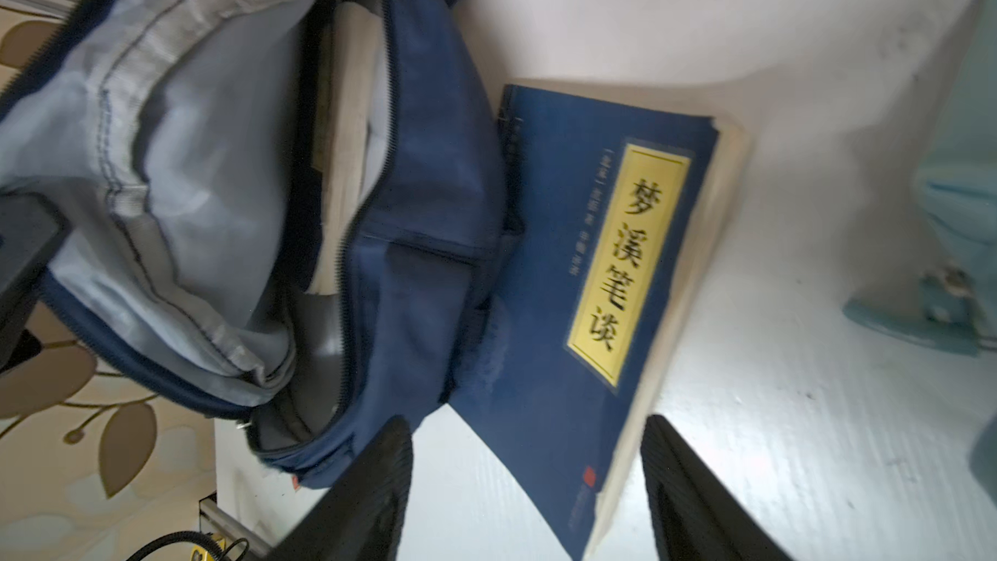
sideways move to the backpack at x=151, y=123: left by 161mm
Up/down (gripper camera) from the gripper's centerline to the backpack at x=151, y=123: up
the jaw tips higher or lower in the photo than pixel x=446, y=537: higher
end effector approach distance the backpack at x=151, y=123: 98mm
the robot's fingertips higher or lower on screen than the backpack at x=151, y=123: lower
